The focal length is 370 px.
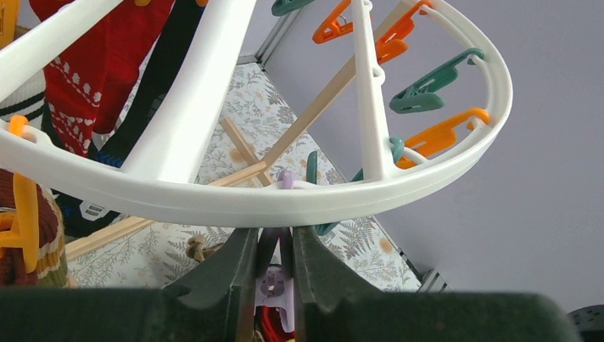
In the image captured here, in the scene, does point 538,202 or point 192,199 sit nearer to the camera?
point 192,199

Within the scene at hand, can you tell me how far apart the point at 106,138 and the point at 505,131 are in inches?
27.69

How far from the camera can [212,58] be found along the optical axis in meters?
0.150

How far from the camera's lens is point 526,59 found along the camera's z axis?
673mm

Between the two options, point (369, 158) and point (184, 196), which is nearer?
point (184, 196)

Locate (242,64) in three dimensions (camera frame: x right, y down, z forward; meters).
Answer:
(-0.158, -0.277, 0.946)

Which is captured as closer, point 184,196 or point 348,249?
point 184,196

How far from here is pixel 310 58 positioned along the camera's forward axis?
3.123 ft

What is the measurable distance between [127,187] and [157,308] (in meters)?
0.082

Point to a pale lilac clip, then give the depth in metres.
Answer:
(276, 285), 0.128 metres

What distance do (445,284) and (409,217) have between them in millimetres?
190

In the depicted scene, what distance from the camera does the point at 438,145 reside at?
0.177 meters

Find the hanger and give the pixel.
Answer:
[174,194]

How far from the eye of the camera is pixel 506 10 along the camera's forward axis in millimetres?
667

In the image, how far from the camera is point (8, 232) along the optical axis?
173 mm

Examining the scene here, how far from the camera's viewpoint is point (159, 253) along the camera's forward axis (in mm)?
562

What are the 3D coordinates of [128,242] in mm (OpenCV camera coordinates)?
(-267, 110, 544)

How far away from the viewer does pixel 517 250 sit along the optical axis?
79.0cm

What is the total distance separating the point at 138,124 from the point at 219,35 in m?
0.311
